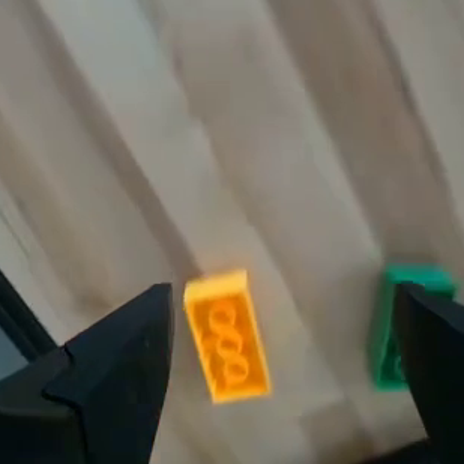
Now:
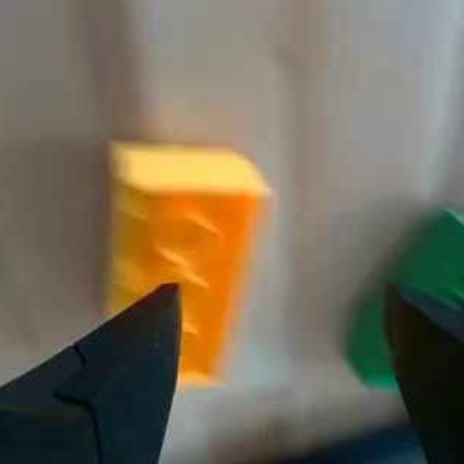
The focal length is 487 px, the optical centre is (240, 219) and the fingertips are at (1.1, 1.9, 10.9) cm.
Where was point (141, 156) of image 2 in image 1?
[195, 285]
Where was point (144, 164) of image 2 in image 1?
[196, 288]
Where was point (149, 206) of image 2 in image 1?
[201, 309]
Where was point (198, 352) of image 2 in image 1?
[251, 376]
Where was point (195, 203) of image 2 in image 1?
[223, 302]
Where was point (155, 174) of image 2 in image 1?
[200, 292]
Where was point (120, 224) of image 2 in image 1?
[189, 318]
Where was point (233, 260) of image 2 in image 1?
[250, 325]
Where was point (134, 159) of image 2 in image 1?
[191, 287]
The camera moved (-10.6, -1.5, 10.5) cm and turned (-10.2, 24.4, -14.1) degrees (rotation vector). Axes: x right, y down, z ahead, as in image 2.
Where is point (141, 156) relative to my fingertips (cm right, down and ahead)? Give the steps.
In image 1: (195, 285)
Lens distortion: small
Corrected for the turn = (195, 285) rotated by (10.2, -24.4, 14.1) degrees = (-41, 158)
Disparity in x = -41 - 141 = -182 px
Pixels from centre = -41 - 240 = -281 px
Depth = (focal length * move right - pixels from centre * move ahead) / disparity = (487 * (-10.6) - (-281) * 10.5) / (-182) = (-5162.2 - (-2950.5)) / (-182) = -2211.7 / (-182) = 12.2 cm
Right of the camera = (x - centre x) * depth / focal length = (141 - 240) * 12.2 / 487 = -2.5 cm
Down from the camera = (y - centre y) * depth / focal length = (156 - 219) * 12.2 / 487 = -1.6 cm
From the fingertips = (right, down, depth) - fingertips = (-2.5, -1.6, 12.2) - (1.1, 1.9, 10.9) = (-3.6, -3.5, 1.3) cm
Between the fingers? no
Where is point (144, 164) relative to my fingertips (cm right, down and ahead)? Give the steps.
In image 1: (196, 288)
Lens distortion: small
Corrected for the turn = (196, 288) rotated by (10.2, -24.4, 14.1) degrees = (-41, 161)
Disparity in x = -41 - 144 = -185 px
Pixels from centre = -41 - 240 = -281 px
Depth = (focal length * move right - pixels from centre * move ahead) / disparity = (487 * (-10.6) - (-281) * 10.5) / (-185) = (-5162.2 - (-2950.5)) / (-185) = -2211.7 / (-185) = 12.0 cm
Right of the camera = (x - centre x) * depth / focal length = (144 - 240) * 12.0 / 487 = -2.4 cm
Down from the camera = (y - centre y) * depth / focal length = (164 - 219) * 12.0 / 487 = -1.4 cm
From the fingertips = (right, down, depth) - fingertips = (-2.4, -1.4, 12.0) - (1.1, 1.9, 10.9) = (-3.5, -3.3, 1.1) cm
Between the fingers? no
